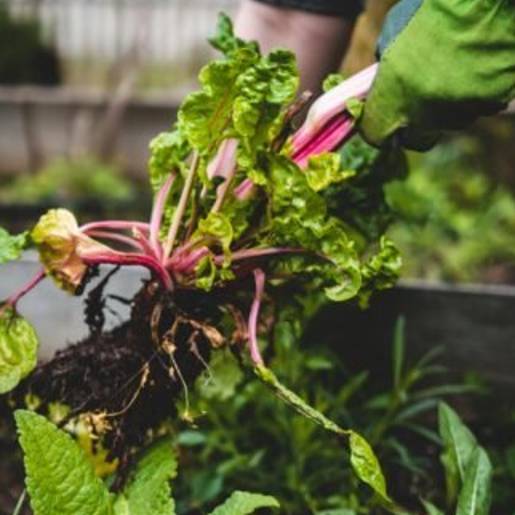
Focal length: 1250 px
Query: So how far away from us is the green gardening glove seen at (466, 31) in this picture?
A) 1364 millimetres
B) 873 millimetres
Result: B)
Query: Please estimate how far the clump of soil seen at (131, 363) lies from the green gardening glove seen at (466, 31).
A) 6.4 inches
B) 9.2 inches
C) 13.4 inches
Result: C)
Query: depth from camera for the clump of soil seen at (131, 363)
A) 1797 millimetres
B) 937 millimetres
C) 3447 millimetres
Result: B)
